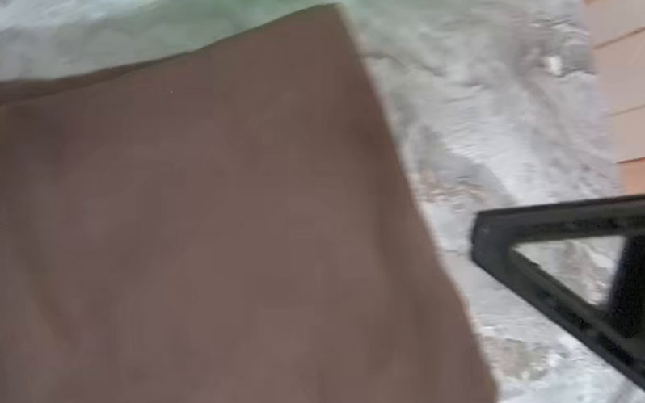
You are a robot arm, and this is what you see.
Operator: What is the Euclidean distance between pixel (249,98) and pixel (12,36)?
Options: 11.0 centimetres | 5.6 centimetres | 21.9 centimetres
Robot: 11.0 centimetres
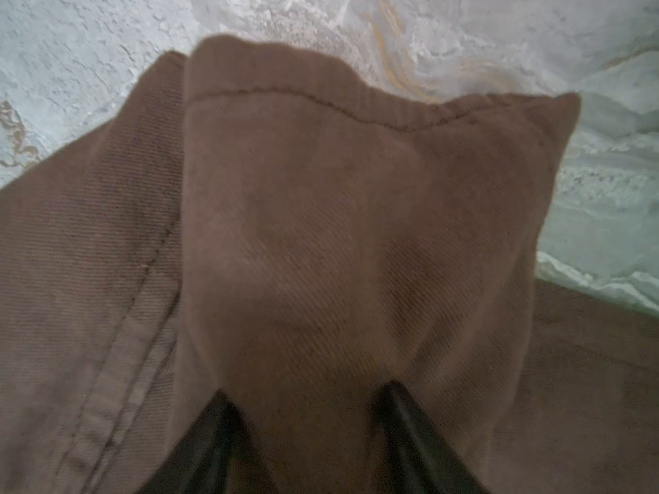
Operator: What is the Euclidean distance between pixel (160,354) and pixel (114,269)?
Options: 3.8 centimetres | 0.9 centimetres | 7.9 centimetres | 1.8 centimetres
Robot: 3.8 centimetres
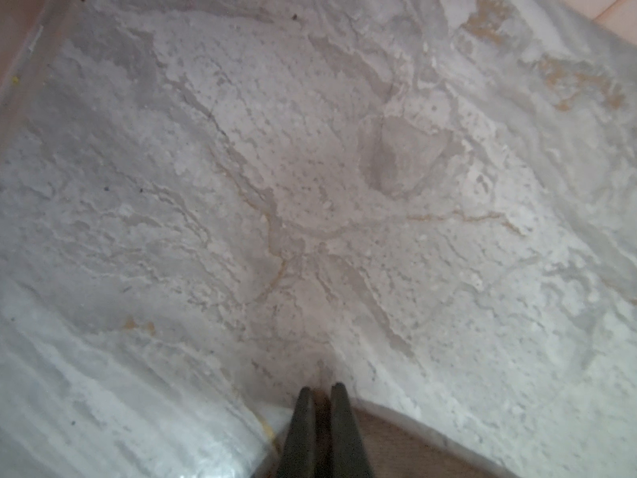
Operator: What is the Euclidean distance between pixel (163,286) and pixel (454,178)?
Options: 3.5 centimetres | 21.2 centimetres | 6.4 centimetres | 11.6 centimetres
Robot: 11.6 centimetres
